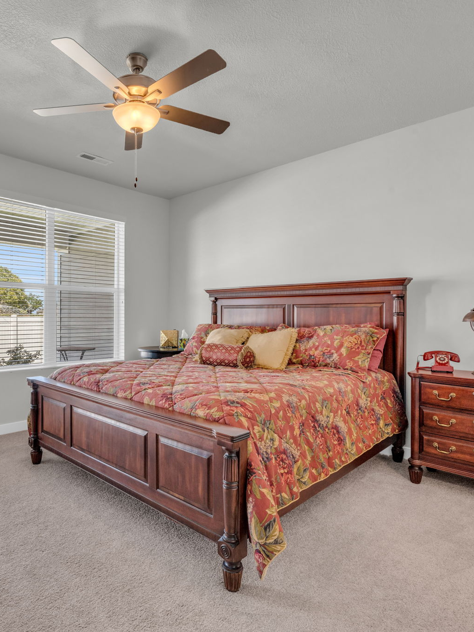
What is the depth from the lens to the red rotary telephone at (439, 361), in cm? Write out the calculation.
Opposite edges: (421, 356), (460, 359)
True size parallel to the image plane ≈ 27.3 cm
Apparent size = √((460 − 421)² + (359 − 356)²) = 39 px
Focal length ≈ 420 px
Distance from the camera = focal length × true size ÷ apparent size = 420 × 27.3 ÷ 39 = 294.0 cm
